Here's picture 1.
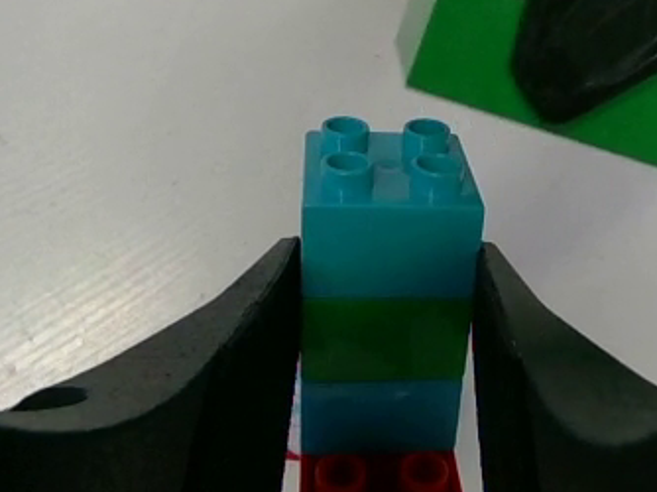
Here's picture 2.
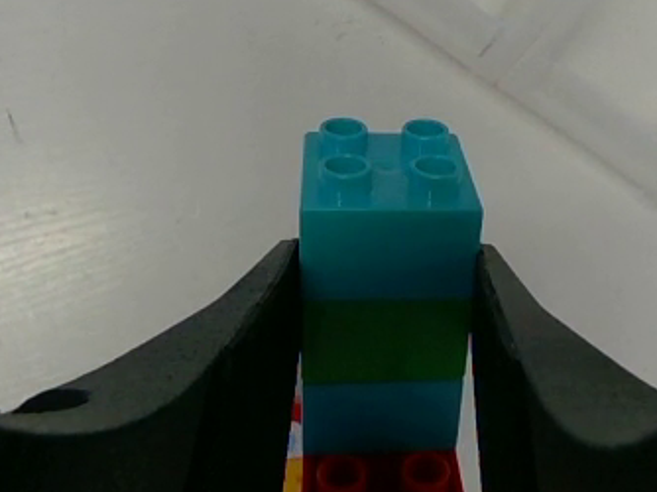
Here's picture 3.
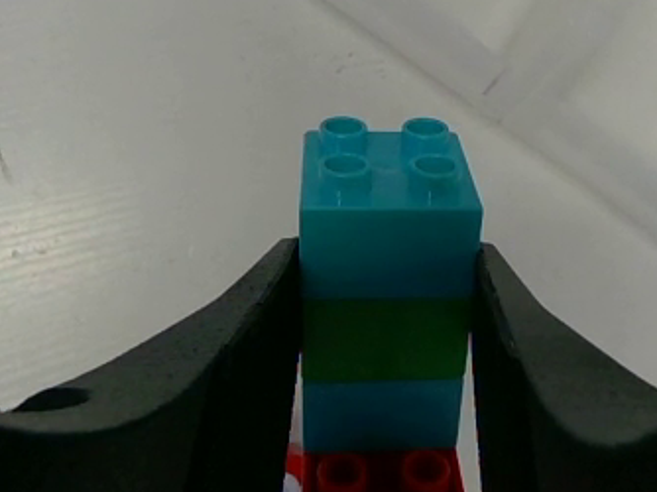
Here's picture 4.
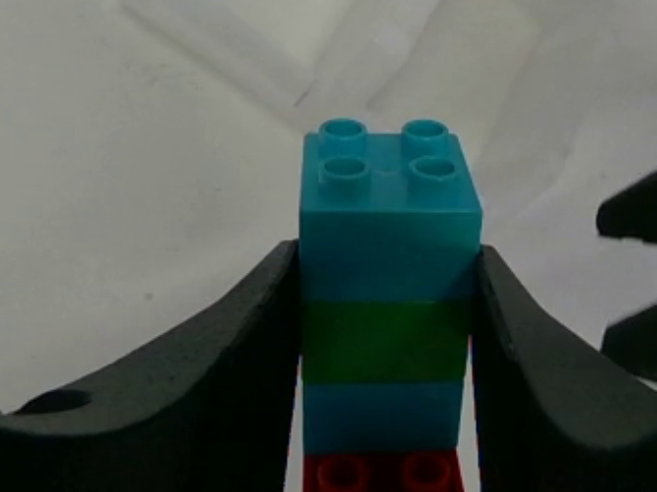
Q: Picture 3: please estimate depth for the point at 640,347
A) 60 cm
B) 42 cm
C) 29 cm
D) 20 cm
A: B) 42 cm
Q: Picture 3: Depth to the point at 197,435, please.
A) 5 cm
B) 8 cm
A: B) 8 cm
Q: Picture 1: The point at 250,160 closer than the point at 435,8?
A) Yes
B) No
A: B) No
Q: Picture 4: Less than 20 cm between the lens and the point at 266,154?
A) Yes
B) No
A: B) No
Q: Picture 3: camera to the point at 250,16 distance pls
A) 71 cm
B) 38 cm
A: B) 38 cm
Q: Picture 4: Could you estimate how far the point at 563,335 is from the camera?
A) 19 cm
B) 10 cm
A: B) 10 cm
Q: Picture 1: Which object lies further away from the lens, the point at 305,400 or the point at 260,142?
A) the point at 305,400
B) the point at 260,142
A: B) the point at 260,142
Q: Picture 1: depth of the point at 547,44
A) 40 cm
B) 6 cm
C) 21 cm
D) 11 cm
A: D) 11 cm
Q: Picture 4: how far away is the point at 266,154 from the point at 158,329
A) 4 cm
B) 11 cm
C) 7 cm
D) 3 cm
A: B) 11 cm
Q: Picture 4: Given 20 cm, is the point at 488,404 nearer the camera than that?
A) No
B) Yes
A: B) Yes
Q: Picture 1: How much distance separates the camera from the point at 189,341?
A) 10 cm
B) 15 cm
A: A) 10 cm
